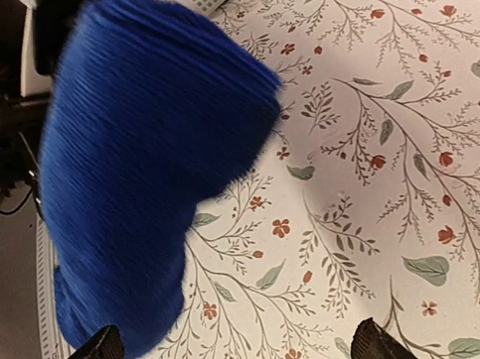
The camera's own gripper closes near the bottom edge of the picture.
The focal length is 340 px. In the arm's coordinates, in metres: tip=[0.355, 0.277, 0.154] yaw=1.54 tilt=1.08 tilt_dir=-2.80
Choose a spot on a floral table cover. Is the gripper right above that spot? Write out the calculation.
Floral table cover: pixel (392, 204)
Going straight down, the gripper lands at: (359, 336)
Error right in the image: about 0.037 m
Error up in the image: about 0.088 m
Image right, in the arm's axes = (cos(yaw), sin(yaw)) = (cos(1.54), sin(1.54)) = (0.031, 1.000)
Image up, in the arm's axes = (-sin(yaw), cos(yaw)) = (-1.000, 0.031)
Move = error right * image right + error up * image up = 0.037 * (0.031, 1.000) + 0.088 * (-1.000, 0.031) = (-0.087, 0.040) m
Goal = tip + move = (0.355, 0.277) + (-0.087, 0.040) = (0.268, 0.317) m
Distance to move = sqrt((-0.087)^2 + 0.040^2) = 0.096 m
Lined up (within 0.02 m)? 0.096 >= 0.02, so no
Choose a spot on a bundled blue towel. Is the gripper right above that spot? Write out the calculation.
Bundled blue towel: pixel (150, 95)
Going straight down, the gripper lands at: (359, 336)
Error right in the image: about -0.001 m
Error up in the image: about 0.067 m
Image right, in the arm's axes = (cos(yaw), sin(yaw)) = (cos(1.54), sin(1.54)) = (0.031, 1.000)
Image up, in the arm's axes = (-sin(yaw), cos(yaw)) = (-1.000, 0.031)
Move = error right * image right + error up * image up = -0.001 * (0.031, 1.000) + 0.067 * (-1.000, 0.031) = (-0.067, 0.001) m
Goal = tip + move = (0.355, 0.277) + (-0.067, 0.001) = (0.288, 0.278) m
Distance to move = sqrt((-0.067)^2 + 0.001^2) = 0.067 m
Lined up (within 0.02 m)? 0.067 >= 0.02, so no
